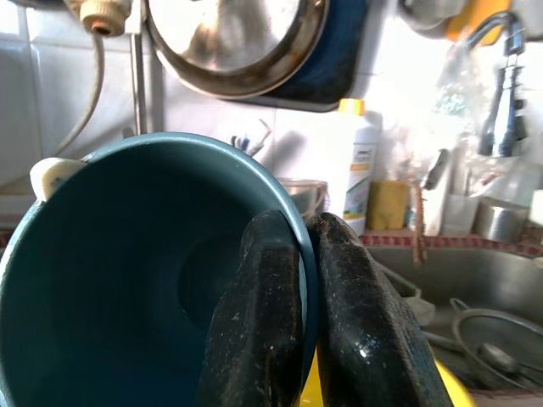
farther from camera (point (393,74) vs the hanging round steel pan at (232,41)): Point (393,74).
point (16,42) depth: 49.7 cm.
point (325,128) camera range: 55.6 cm.
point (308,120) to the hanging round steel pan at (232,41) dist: 18.8 cm.
